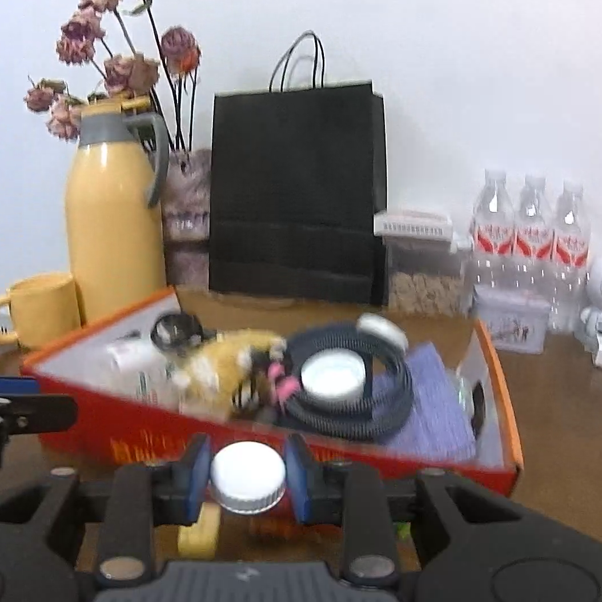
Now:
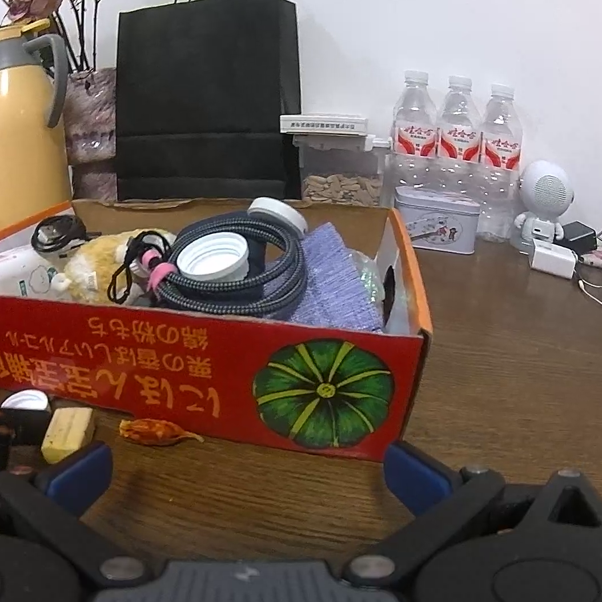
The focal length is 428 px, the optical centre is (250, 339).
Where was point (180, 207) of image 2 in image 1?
[284, 307]
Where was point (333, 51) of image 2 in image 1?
[417, 146]
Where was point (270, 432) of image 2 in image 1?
hidden
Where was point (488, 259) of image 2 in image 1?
[555, 355]
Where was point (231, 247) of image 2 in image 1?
[349, 367]
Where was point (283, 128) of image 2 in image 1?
[376, 230]
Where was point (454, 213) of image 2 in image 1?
[528, 313]
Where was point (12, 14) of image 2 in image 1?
[109, 85]
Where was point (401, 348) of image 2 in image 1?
[497, 478]
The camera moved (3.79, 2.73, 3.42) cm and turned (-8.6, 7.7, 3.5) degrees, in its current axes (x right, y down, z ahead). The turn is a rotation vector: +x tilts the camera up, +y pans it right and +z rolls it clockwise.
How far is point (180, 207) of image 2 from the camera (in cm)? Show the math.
In image 1: (284, 307)
Lens distortion: too large to triangulate
Estimated depth ≈ 38.5 cm
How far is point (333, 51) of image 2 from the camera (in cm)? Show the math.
In image 1: (417, 146)
Lens distortion: too large to triangulate
Estimated depth ≈ 50.4 cm
